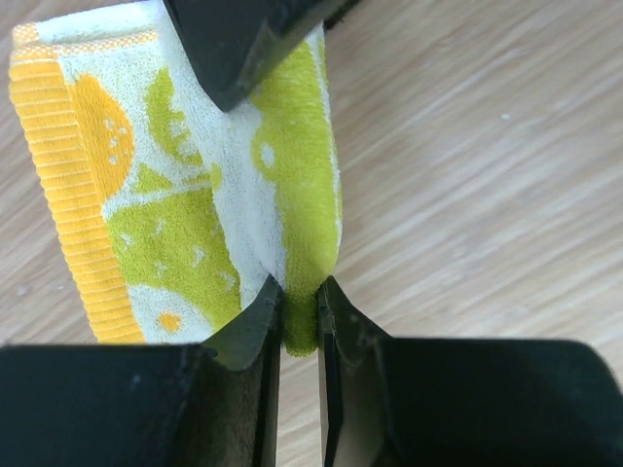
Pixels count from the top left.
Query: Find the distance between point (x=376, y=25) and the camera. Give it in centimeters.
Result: 13.7 cm
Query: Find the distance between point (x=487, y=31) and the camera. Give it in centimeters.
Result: 13.6 cm
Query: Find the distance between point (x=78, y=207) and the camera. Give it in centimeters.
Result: 14.4 cm
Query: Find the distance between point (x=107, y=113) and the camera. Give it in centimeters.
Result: 13.4 cm
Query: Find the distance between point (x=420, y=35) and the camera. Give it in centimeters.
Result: 13.7 cm
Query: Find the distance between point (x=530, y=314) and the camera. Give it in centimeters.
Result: 17.0 cm
